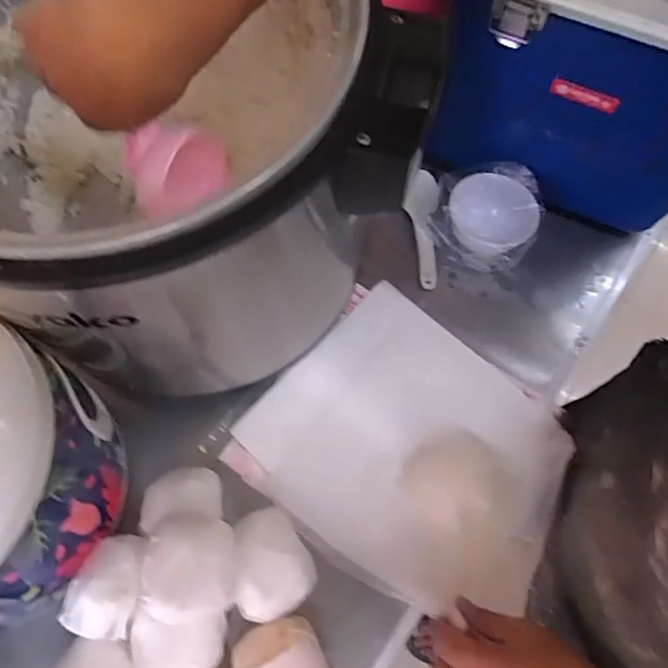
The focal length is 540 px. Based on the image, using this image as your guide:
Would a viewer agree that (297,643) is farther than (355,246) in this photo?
No

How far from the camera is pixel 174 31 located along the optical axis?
0.30 metres

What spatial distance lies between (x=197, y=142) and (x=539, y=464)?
43.4 centimetres

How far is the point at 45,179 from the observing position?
0.54 m

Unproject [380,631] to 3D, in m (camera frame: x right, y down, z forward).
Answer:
(0.045, 0.284, 0.509)

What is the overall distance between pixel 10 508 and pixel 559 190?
0.63 meters

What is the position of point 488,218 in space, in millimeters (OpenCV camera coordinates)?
(176, -132, 616)

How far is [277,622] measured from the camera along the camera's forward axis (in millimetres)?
472

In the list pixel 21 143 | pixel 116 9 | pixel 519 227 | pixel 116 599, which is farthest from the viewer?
pixel 519 227

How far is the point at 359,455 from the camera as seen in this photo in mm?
550

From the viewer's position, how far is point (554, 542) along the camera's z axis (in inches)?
19.73

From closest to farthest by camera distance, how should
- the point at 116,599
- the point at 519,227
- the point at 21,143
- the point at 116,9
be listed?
the point at 116,9 < the point at 116,599 < the point at 21,143 < the point at 519,227

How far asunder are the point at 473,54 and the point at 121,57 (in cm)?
34.8

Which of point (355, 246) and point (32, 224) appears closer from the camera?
point (32, 224)

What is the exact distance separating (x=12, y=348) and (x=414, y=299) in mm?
409

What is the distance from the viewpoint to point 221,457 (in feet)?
1.82

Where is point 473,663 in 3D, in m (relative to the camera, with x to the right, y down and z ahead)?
(0.103, 0.245, 0.396)

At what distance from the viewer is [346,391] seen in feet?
1.89

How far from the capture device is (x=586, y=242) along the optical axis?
0.68 metres

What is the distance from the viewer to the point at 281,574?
477mm

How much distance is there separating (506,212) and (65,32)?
470mm

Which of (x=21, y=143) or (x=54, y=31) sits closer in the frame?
(x=54, y=31)

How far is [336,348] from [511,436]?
0.20 meters
